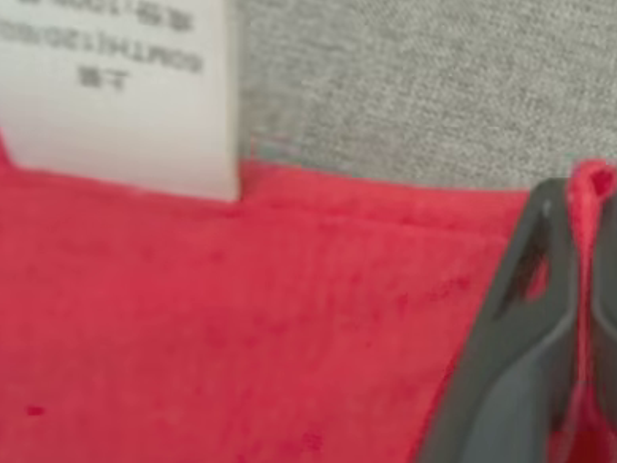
Along the camera's viewing axis, the spot at (x=379, y=67) is 5.3 in out.
The camera is separated from the spot at (x=344, y=344) by 4.5 in.
The image puts the spot at (x=476, y=452) at a depth of 2.6 in.
